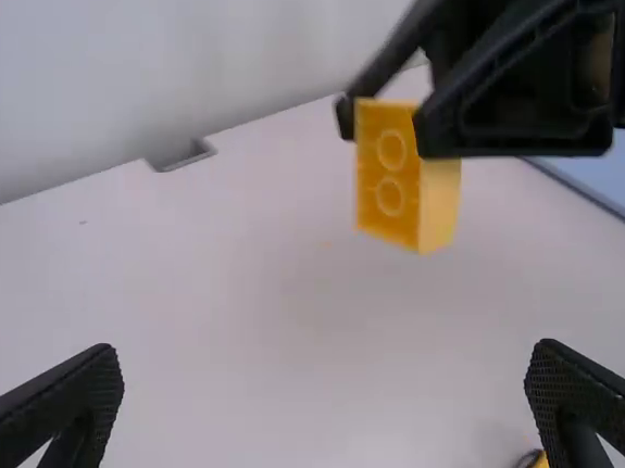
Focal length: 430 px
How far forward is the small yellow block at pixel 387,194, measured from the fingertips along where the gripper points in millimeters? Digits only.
59
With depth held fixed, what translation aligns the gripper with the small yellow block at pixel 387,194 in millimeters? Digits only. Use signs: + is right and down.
(+21, -16)
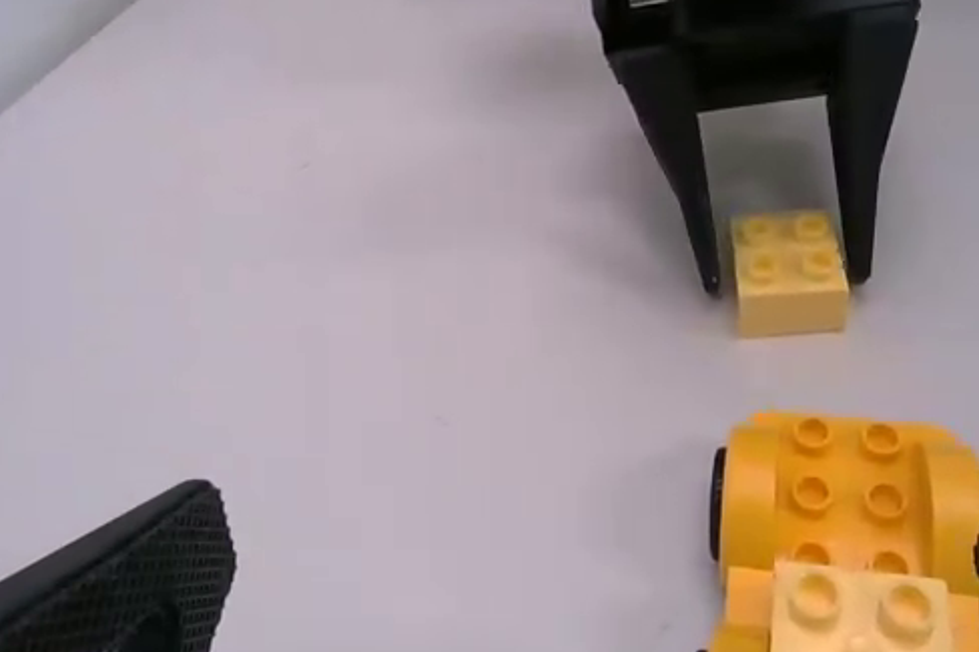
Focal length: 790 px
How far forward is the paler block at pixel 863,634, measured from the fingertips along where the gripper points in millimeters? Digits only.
24
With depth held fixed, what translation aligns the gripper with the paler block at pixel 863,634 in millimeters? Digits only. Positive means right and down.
(+46, +53)
